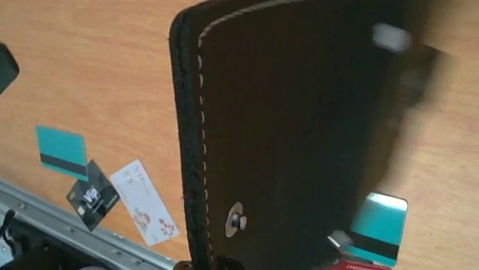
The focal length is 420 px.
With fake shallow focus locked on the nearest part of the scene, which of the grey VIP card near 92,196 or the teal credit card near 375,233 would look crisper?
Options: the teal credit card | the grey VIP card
the teal credit card
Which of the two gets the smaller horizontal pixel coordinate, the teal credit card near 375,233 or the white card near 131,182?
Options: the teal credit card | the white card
the white card
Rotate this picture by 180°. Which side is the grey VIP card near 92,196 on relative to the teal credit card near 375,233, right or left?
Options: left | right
right
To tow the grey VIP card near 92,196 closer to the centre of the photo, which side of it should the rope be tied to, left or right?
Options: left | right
right
